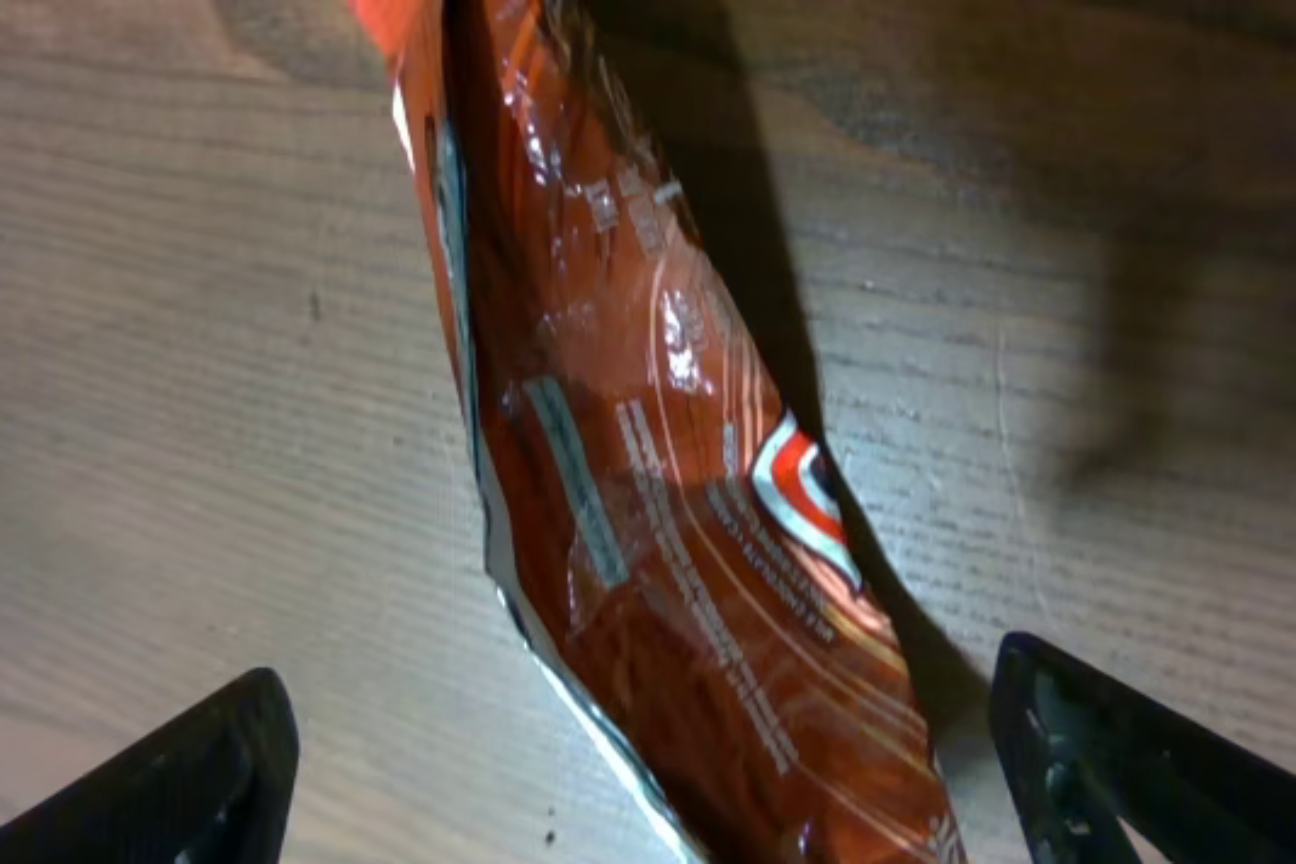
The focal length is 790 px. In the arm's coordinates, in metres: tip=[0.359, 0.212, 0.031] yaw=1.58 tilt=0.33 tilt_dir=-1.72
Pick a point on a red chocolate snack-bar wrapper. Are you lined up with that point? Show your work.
Red chocolate snack-bar wrapper: pixel (705, 622)
Spot straight below the gripper: (654, 648)
Offset right in the image ~ 0.005 m
Offset up in the image ~ 0.002 m
Image right, in the arm's axes = (cos(yaw), sin(yaw)) = (cos(1.58), sin(1.58)) = (-0.009, 1.000)
Image up, in the arm's axes = (-sin(yaw), cos(yaw)) = (-1.000, -0.009)
Move = offset right * image right + offset up * image up = 0.005 * (-0.009, 1.000) + 0.002 * (-1.000, -0.009) = (-0.002, 0.005) m
Target = tip + move = (0.359, 0.212) + (-0.002, 0.005) = (0.357, 0.217) m
Length of the move = sqrt((-0.002)**2 + 0.005**2) = 0.005 m
Lined up (within 0.02 m)? 0.005 < 0.02, so yes
